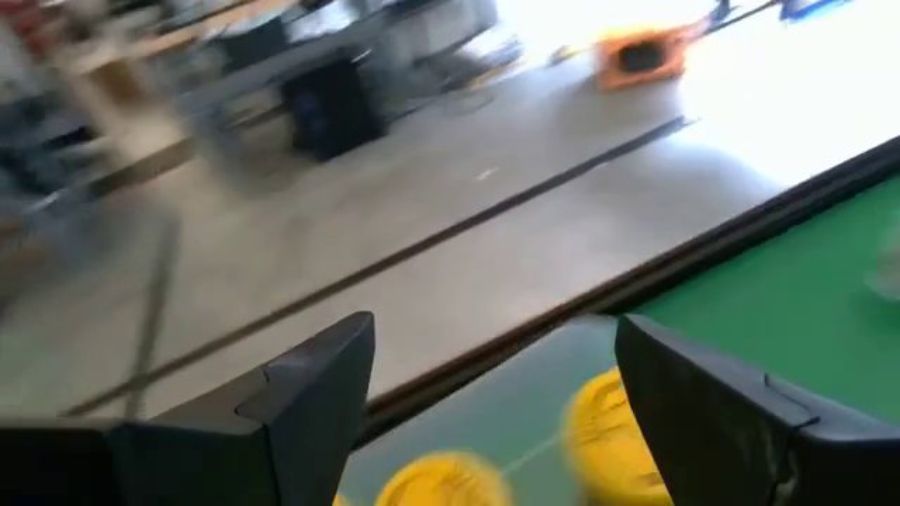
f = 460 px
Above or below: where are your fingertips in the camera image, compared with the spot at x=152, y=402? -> Above.
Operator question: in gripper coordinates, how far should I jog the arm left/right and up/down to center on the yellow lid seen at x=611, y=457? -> Right: 41 mm, down: 56 mm.
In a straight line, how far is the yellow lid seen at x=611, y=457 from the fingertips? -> 72 mm.
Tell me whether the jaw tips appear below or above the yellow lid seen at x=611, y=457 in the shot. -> Above.
